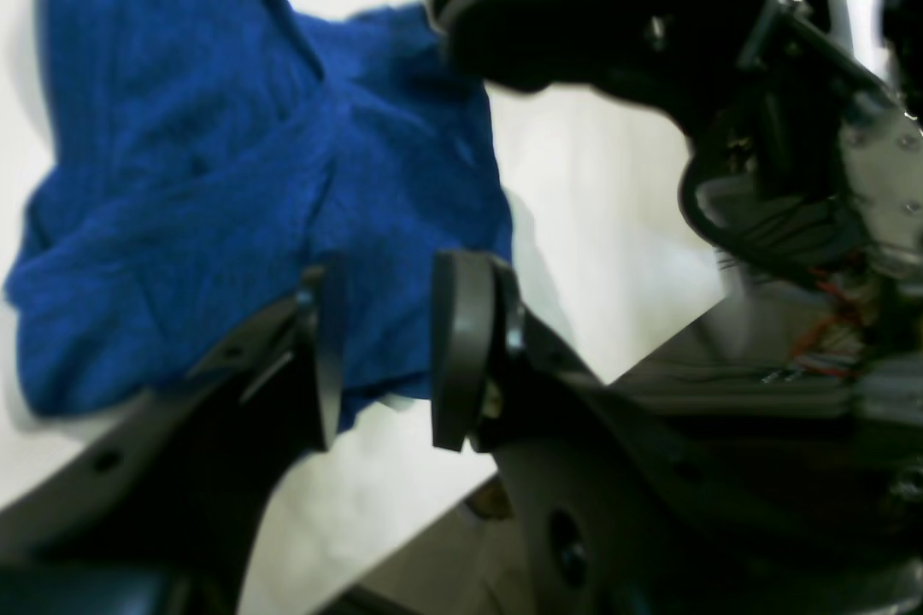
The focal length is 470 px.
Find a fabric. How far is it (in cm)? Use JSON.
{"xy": [273, 133], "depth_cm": 20.6}
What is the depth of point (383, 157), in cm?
23.9
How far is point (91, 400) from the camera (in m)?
0.15
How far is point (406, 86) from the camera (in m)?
0.25
